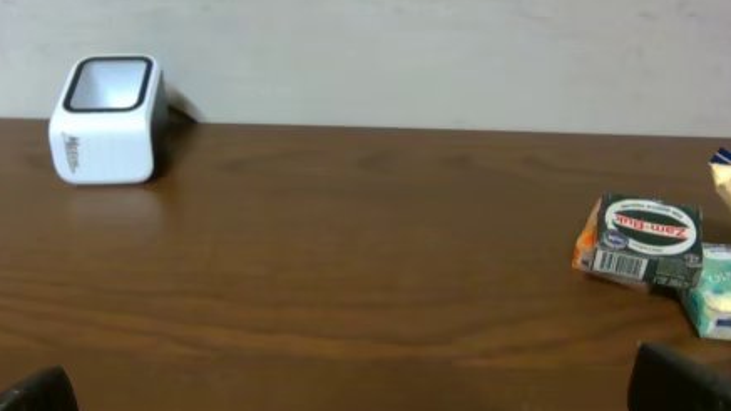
[request] Report the depth value at the spot at pixel column 273, row 239. No need to be exact.
[reply] ~42 centimeters
[request] Report the depth value at the spot at pixel column 506, row 316. No need to be exact.
[reply] ~36 centimeters
[request] Report the depth value at the spot at pixel column 693, row 94. No need to be exact.
[reply] ~60 centimeters
